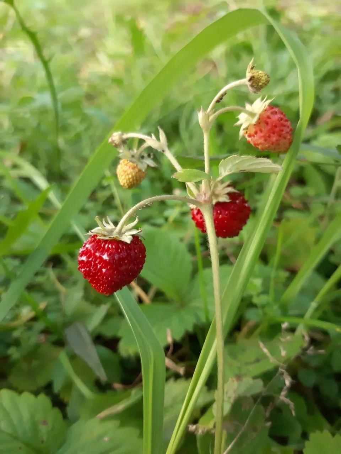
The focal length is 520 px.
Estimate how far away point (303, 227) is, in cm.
17.3
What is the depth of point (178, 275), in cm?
15.1
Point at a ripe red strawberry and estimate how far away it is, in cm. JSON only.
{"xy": [112, 258], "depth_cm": 10.5}
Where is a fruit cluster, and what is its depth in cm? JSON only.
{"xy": [225, 202], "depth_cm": 11.9}
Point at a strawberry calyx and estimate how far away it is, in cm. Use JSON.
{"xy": [114, 230], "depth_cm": 10.9}
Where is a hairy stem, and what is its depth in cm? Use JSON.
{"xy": [150, 202], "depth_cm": 10.3}
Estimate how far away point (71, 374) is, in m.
0.137
